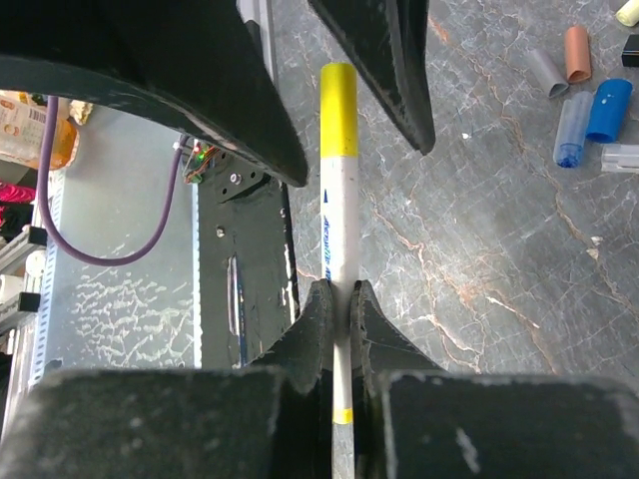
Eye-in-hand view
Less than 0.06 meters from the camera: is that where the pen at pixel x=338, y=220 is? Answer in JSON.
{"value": false}
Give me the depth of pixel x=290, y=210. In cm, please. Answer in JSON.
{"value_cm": 37.9}
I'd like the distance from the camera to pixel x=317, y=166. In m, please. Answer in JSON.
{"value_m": 0.365}
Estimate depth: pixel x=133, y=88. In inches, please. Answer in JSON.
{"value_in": 4.2}
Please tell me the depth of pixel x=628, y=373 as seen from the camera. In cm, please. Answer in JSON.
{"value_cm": 19.8}
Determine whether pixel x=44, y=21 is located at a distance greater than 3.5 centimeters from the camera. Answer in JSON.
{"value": true}
